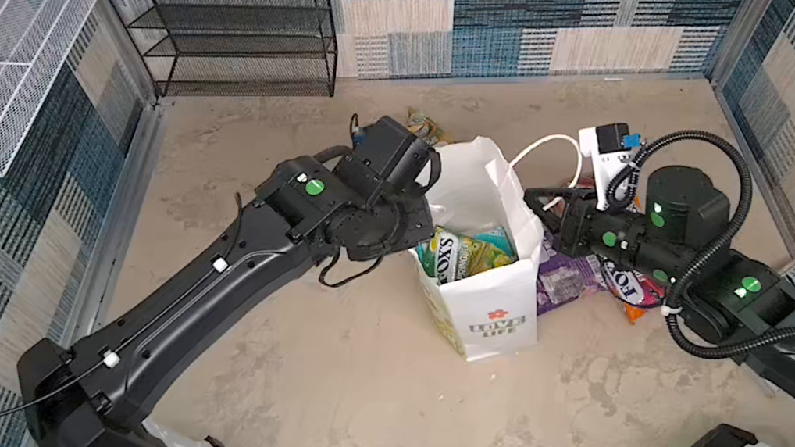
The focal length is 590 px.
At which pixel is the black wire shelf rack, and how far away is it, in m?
(229, 6), 1.135 m
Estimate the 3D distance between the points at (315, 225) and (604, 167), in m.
0.338
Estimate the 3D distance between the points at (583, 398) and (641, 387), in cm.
8.7
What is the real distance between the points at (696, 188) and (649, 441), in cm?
45.1
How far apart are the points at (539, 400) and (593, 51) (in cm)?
72.3
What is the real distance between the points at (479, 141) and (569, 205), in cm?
17.2
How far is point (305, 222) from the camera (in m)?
0.474
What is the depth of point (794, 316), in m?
0.512
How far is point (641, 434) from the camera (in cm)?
81.1
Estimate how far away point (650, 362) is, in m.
0.873
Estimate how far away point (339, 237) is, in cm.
49.8
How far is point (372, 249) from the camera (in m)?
0.657
